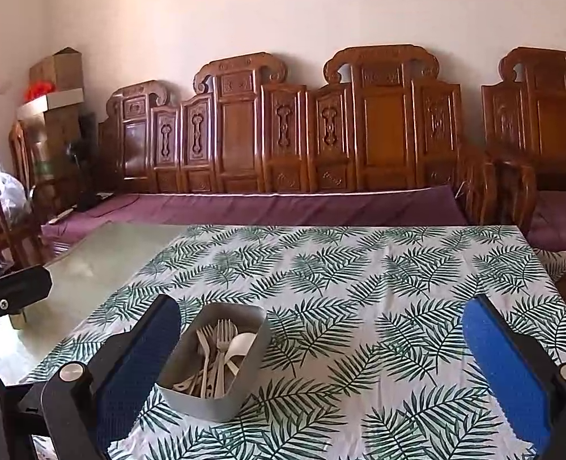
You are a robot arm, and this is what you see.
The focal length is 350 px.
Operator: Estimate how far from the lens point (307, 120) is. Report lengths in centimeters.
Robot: Roughly 154.2 centimeters.
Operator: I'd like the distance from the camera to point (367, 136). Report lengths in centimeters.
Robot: Estimated at 146.5 centimeters.
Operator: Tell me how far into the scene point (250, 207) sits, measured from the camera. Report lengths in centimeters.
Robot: Around 148.8 centimeters.
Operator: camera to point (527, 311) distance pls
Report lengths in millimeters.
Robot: Roughly 502 millimeters from the viewpoint.
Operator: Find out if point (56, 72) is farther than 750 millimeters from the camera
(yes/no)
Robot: Yes.
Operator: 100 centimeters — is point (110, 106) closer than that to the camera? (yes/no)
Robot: No.
